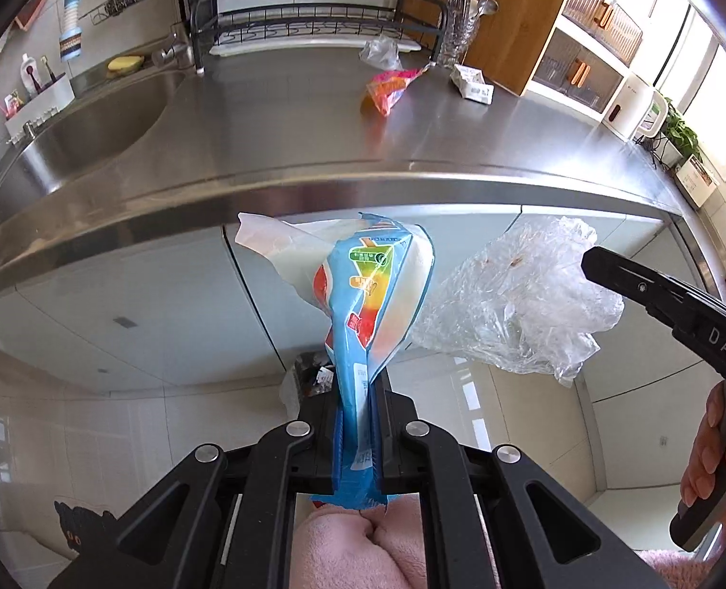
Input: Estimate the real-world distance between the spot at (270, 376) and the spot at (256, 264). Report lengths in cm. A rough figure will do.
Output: 65
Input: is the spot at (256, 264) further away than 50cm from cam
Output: no
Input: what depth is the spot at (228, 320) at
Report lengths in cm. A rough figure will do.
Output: 44
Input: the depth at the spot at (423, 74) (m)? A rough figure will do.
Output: 0.37
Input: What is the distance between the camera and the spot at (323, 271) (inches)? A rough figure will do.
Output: 4
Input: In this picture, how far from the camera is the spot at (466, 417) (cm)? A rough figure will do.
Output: 91
